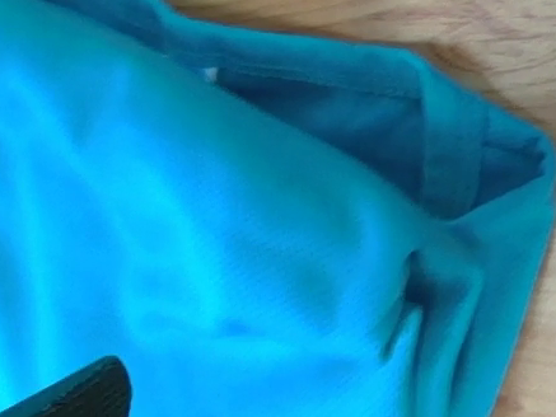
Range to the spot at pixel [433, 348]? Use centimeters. 18.2 cm
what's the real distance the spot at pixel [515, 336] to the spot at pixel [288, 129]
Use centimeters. 7.8 cm
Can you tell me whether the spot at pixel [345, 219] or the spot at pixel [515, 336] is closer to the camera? the spot at pixel [345, 219]
